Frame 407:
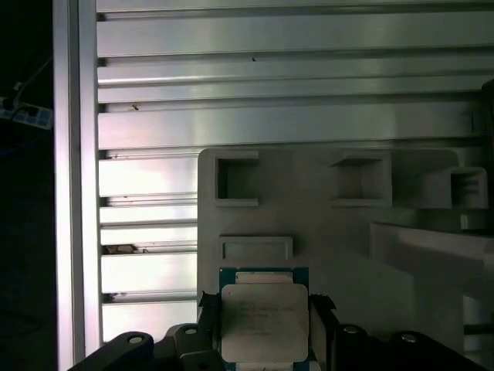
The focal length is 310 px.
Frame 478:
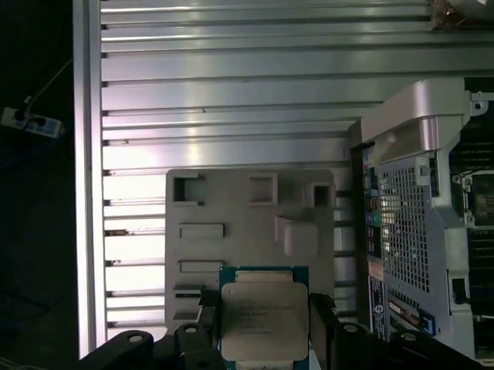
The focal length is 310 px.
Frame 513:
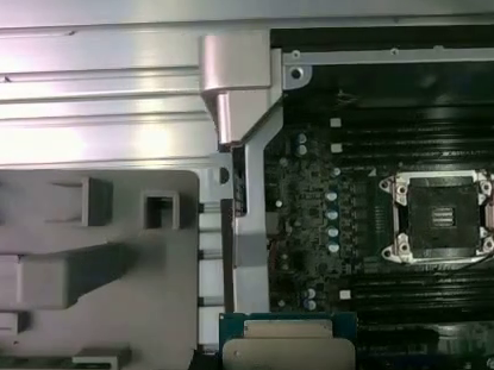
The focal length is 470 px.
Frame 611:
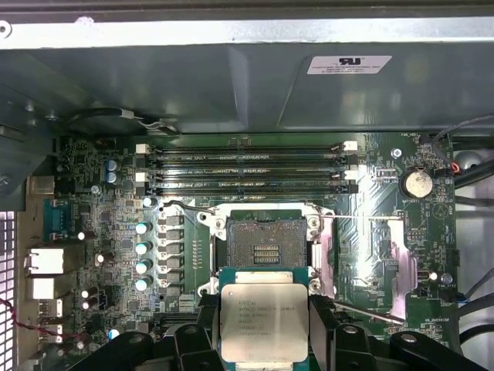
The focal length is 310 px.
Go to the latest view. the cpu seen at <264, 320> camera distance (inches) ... 6
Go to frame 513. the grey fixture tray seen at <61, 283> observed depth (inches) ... 10
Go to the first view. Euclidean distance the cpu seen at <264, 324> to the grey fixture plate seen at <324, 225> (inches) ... 5
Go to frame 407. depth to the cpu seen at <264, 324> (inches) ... 6
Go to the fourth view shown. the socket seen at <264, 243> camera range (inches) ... 9
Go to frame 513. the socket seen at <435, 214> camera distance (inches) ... 15
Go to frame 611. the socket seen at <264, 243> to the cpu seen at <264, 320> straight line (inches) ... 3
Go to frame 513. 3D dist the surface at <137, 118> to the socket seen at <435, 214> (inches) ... 10
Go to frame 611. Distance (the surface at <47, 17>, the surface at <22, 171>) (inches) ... 5
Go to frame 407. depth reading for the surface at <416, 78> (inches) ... 10
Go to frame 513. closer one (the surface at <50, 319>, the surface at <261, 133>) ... surface at <261, 133>
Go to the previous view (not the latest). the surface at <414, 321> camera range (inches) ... 15
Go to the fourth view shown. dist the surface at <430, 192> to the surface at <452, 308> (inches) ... 3
